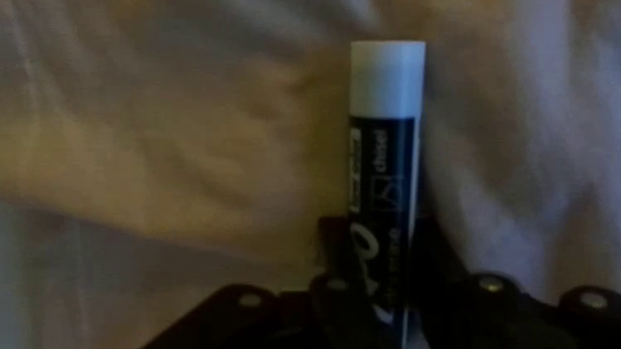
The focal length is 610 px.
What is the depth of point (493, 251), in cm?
16.4
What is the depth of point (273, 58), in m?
0.171
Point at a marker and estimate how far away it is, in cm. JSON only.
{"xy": [385, 155], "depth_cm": 15.0}
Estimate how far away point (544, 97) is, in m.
0.148
